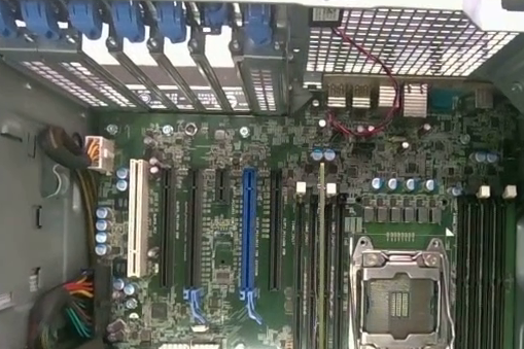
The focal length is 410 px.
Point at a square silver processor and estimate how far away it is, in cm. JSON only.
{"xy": [400, 320], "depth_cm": 30.8}
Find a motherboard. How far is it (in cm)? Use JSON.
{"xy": [266, 243], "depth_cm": 30.8}
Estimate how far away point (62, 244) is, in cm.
27.4
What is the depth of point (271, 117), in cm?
31.1
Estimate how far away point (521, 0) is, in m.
0.180
